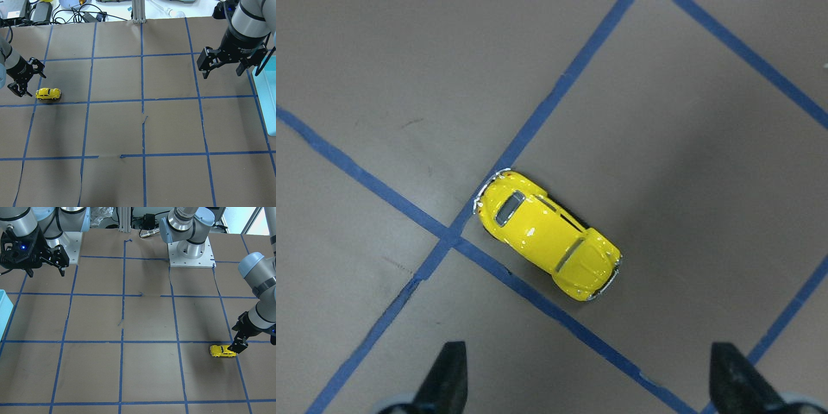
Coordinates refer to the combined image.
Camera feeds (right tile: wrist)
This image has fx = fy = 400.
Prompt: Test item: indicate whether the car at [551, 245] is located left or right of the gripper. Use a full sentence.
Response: With respect to the fingers, the car at [551, 245] is located on the left.

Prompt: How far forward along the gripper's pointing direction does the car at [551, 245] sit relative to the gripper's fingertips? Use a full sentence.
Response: The along-axis distance from the fingertips to the car at [551, 245] works out to 3.4 in.

